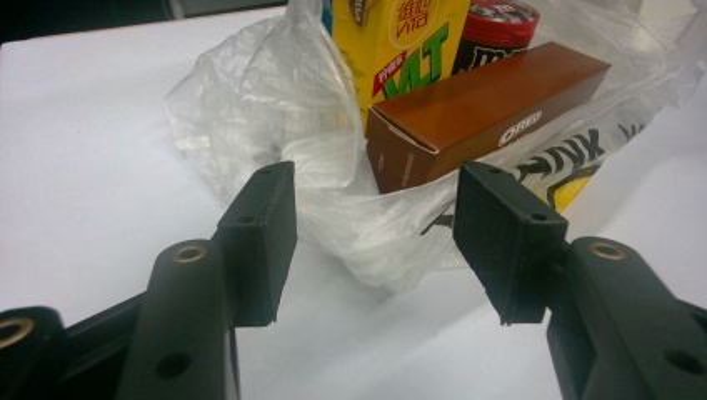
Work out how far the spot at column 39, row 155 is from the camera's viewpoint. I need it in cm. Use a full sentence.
In this image, the depth of the spot at column 39, row 155 is roughly 23 centimetres.
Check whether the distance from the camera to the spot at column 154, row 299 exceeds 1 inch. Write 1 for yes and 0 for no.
1
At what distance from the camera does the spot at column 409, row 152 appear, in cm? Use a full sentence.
The spot at column 409, row 152 sits 18 centimetres from the camera.
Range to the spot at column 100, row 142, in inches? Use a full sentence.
The estimated depth of the spot at column 100, row 142 from the camera is 10 inches.
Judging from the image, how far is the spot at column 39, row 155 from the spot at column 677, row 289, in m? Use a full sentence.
The vector from the spot at column 39, row 155 to the spot at column 677, row 289 has a length of 0.38 metres.
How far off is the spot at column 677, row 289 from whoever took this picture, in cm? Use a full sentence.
The spot at column 677, row 289 has a depth from the camera of 19 centimetres.
